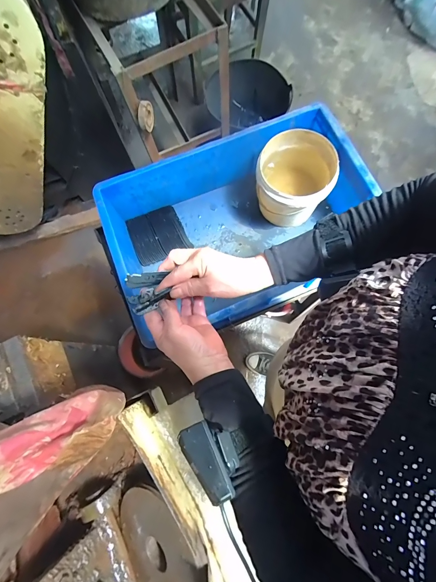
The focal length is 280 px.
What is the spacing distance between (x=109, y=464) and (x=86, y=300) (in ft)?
2.99

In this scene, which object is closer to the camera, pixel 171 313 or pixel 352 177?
pixel 171 313

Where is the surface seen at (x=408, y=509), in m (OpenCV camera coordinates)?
(0.106, 0.122, 0.155)

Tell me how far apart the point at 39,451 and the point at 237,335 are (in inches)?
37.15

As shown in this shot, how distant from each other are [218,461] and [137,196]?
0.53 metres

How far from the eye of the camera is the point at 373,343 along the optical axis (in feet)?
0.69

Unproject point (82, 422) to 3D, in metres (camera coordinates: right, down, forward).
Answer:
(-0.191, 0.185, 0.393)

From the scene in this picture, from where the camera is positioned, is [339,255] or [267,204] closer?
[339,255]

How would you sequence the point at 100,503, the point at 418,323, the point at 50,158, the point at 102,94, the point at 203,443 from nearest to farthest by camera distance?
1. the point at 418,323
2. the point at 203,443
3. the point at 100,503
4. the point at 50,158
5. the point at 102,94

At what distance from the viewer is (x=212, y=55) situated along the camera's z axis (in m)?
1.28

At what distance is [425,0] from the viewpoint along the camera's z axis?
5.856ft

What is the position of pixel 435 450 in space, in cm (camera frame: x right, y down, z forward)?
(12.4, 9.1, 15.8)

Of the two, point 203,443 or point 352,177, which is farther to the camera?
point 352,177

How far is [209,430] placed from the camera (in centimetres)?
27.8

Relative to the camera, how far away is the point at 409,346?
19.5cm

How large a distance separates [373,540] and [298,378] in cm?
11.3

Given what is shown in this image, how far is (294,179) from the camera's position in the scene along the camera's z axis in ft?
2.15

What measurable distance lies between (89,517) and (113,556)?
0.07 metres

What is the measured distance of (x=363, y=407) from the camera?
19.5 centimetres

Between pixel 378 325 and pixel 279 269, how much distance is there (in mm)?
152

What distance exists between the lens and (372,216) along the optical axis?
0.32 m

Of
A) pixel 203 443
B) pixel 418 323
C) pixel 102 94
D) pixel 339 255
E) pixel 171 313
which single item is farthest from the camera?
pixel 102 94

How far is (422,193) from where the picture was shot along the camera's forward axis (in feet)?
0.95
